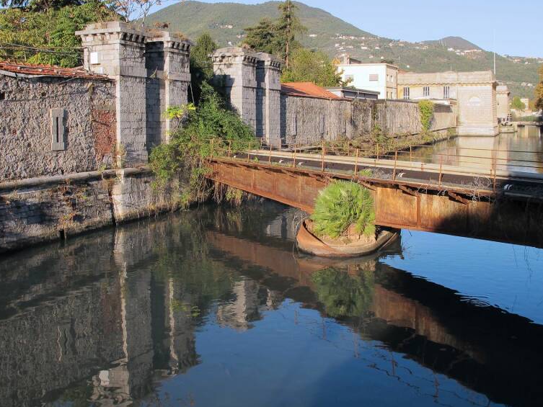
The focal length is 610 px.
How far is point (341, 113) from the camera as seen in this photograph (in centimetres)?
4177

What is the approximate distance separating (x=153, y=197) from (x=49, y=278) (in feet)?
27.1

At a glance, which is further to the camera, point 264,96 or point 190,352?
point 264,96

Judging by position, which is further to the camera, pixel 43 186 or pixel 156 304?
pixel 43 186

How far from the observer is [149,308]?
44.1 feet

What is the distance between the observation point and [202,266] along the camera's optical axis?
1678cm

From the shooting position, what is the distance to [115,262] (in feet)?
54.9

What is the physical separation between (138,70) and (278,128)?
11.3 meters

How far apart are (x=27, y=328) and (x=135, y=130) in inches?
458

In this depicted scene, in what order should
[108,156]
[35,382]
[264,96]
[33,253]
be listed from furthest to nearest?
[264,96]
[108,156]
[33,253]
[35,382]

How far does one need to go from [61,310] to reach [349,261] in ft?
25.0

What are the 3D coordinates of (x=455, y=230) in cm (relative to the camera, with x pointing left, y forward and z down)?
(-406, 1366, 59)

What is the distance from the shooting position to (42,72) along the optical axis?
19.0 m

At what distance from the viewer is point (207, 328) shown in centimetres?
1227

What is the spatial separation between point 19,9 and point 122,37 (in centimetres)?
2077

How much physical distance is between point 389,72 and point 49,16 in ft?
159

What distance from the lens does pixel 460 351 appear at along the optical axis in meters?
11.2

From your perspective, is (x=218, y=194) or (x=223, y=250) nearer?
(x=223, y=250)

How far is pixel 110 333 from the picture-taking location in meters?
12.0

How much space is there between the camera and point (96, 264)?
53.9ft

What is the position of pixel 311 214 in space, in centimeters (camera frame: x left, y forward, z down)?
(-112, 1746, 31)

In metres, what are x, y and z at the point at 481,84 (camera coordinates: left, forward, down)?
(-26.31, 77.54, -14.93)

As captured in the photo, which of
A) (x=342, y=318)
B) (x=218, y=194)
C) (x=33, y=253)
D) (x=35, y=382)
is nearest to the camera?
(x=35, y=382)
